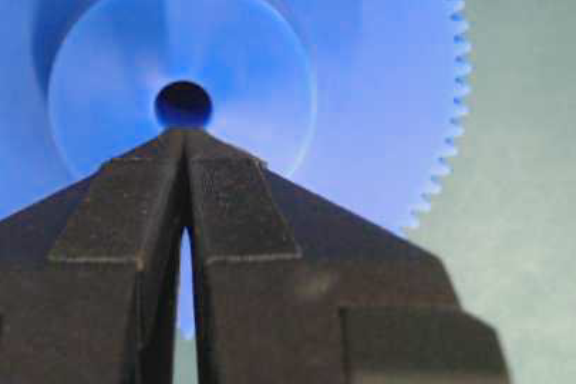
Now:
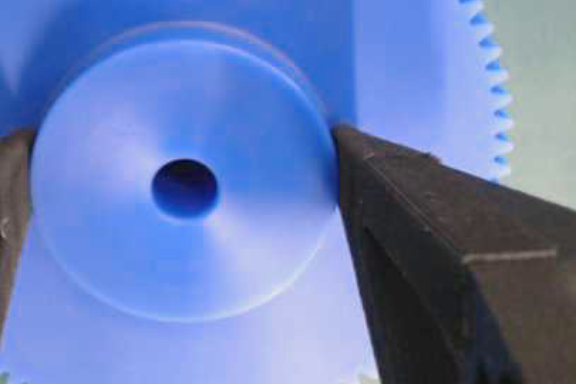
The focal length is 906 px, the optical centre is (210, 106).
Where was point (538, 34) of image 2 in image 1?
out of view
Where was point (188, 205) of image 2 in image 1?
[185, 119]
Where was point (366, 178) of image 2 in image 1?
on the gripper
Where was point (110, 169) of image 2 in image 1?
[116, 85]
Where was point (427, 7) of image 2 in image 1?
out of view
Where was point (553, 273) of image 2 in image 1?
on the gripper
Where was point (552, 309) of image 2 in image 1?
on the gripper
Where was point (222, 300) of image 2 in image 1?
hidden
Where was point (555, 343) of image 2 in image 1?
on the gripper
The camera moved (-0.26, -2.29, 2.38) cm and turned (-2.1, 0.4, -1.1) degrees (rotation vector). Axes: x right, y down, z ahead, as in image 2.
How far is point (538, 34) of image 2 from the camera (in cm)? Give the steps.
In image 1: out of view, so can't triangulate
Depth: about 18.0 cm
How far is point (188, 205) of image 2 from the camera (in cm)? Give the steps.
In image 1: (185, 119)
Lens distortion: small
Corrected for the turn = (185, 119) rotated by (2.1, -0.4, 1.1) degrees = (179, 85)
Shift in y = 85 - 205 = -120 px
Pixels from centre = 85 - 106 = -21 px
Depth = (focal length * move down - pixels from centre * move ahead) / shift = (906 * (-2.29) - (-21) * 2.38) / (-120) = (-2074.74 - (-49.98)) / (-120) = -2024.76 / (-120) = 16.9 cm
